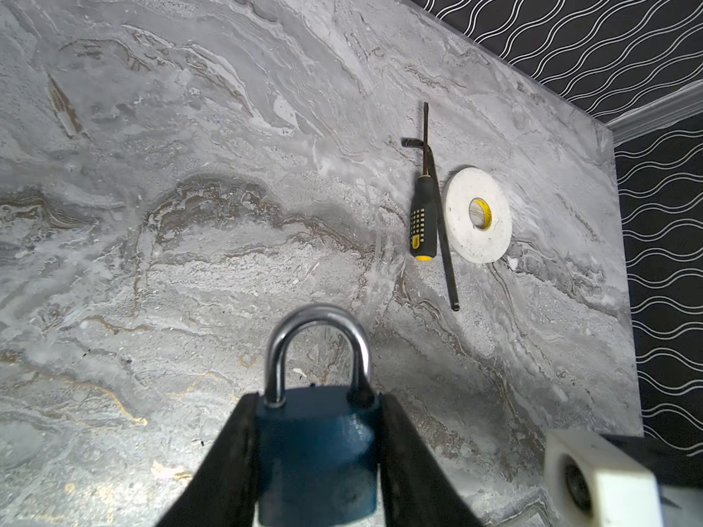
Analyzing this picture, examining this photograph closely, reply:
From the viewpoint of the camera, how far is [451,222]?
0.38 meters

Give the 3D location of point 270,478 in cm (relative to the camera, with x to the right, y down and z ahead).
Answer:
(-2.2, 5.3, 8.0)

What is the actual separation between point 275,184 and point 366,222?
107 millimetres

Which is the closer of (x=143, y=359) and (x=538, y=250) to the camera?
(x=143, y=359)

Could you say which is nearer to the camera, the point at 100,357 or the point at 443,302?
the point at 100,357

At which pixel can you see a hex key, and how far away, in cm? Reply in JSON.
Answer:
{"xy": [450, 278], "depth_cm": 37.4}

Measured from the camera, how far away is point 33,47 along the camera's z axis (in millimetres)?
199

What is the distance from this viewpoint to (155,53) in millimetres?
242

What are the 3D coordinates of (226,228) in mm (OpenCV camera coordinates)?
(-115, -31, 258)

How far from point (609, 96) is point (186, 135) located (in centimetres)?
74.7

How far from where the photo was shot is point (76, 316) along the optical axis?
19.9 centimetres

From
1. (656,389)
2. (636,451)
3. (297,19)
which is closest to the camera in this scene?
(636,451)

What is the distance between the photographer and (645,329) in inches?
23.23

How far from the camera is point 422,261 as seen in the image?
1.188ft

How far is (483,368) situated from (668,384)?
0.40 meters

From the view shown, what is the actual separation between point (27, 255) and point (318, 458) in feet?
0.84

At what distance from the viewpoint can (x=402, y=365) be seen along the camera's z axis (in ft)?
1.09

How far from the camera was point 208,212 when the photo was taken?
0.825ft

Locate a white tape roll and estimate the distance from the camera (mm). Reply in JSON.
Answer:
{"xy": [461, 237], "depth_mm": 385}

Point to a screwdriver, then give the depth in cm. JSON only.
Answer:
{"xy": [423, 218], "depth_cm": 34.1}
